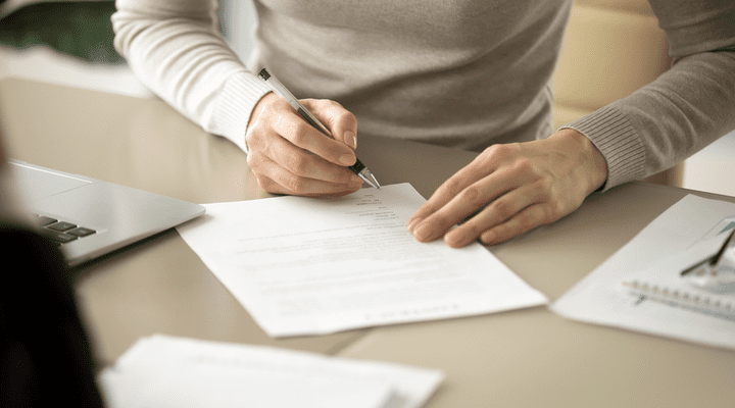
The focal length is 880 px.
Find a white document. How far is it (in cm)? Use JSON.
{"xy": [345, 263], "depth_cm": 68.7}
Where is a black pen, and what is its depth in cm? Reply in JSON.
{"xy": [313, 122], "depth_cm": 81.8}
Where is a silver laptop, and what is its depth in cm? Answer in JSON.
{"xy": [94, 212], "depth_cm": 72.8}
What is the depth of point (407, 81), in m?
1.054
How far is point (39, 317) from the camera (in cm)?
42.7
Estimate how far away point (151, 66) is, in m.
1.045
